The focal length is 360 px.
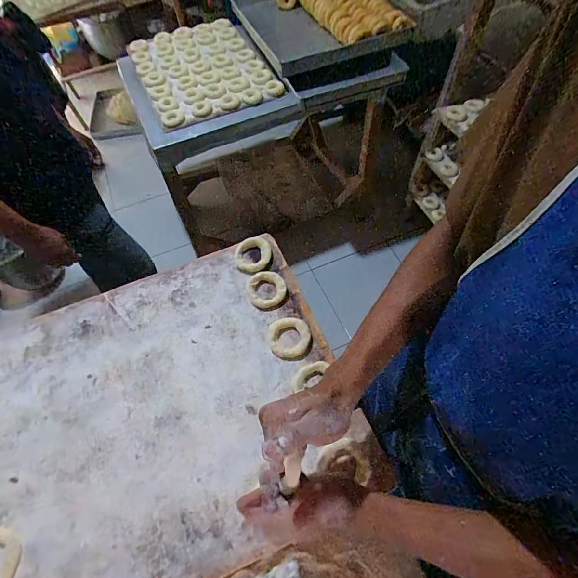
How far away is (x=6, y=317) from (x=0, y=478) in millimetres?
1629

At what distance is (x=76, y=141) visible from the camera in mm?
1089

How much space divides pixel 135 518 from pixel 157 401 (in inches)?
5.35

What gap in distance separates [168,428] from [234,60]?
126.9cm

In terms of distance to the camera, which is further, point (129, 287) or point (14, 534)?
point (129, 287)

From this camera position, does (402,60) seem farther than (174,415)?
Yes

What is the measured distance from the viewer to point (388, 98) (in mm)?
1363

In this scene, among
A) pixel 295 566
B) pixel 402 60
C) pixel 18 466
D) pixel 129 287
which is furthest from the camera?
pixel 402 60

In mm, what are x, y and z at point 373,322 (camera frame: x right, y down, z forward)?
(95, 38, 410)

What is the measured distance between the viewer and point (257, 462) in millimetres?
452

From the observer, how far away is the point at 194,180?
1.313 meters

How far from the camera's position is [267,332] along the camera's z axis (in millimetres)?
532

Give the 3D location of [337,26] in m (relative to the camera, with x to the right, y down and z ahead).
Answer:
(0.171, -0.930, 1.285)

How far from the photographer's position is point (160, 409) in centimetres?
49.3

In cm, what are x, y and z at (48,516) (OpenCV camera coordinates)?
(-29.0, 27.4, 43.8)

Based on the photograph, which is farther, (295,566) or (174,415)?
(174,415)

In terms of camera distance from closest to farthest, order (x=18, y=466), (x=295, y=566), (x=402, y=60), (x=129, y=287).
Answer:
(x=295, y=566), (x=18, y=466), (x=129, y=287), (x=402, y=60)

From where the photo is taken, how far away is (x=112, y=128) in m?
2.283

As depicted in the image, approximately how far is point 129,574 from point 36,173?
0.993 m

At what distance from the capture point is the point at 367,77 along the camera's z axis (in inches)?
49.67

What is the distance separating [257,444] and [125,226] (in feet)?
6.154

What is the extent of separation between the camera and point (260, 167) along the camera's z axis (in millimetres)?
1405
